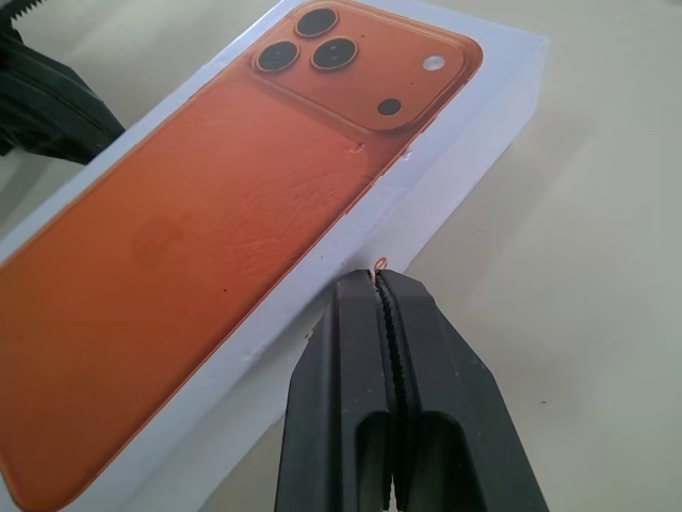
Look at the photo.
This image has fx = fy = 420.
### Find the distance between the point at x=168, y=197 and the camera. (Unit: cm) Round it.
12 cm.

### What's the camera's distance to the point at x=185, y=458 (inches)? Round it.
3 in.

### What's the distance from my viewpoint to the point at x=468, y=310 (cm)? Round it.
13 cm.

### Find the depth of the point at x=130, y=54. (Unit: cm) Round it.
23 cm.

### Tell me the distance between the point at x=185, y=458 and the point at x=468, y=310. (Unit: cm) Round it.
9 cm.

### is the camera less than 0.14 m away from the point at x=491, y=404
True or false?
True.

